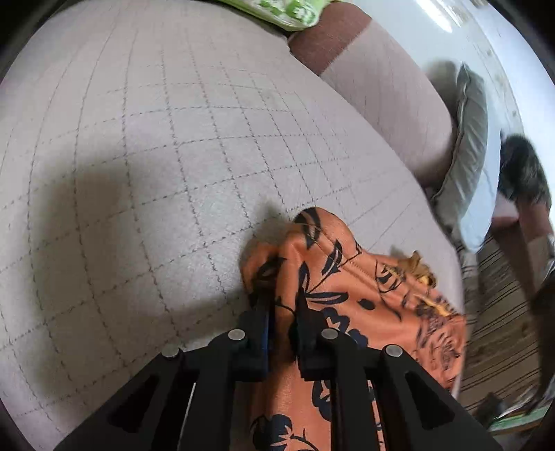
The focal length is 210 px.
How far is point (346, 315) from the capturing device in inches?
5.72

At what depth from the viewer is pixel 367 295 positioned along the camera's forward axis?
164 millimetres

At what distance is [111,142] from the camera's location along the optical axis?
0.09m

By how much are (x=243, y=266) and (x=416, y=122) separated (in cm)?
53.8

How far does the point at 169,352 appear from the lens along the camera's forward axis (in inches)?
2.55

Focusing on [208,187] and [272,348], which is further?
[208,187]

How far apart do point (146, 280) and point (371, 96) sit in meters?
0.51

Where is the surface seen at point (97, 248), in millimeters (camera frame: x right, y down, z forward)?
(-89, 5, 80)

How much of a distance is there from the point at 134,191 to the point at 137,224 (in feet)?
0.07

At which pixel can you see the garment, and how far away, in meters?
(347,278), 0.151 meters

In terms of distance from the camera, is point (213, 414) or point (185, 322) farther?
point (185, 322)

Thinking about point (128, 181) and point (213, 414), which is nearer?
point (213, 414)

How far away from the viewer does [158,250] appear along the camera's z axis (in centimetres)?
9.8

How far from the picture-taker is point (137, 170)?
0.10 m

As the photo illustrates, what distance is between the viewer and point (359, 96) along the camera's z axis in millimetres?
366

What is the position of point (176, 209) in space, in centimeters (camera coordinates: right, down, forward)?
(-5.5, -1.6, 11.0)

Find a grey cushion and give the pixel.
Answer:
(468,146)

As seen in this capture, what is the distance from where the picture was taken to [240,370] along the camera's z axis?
6.7 cm
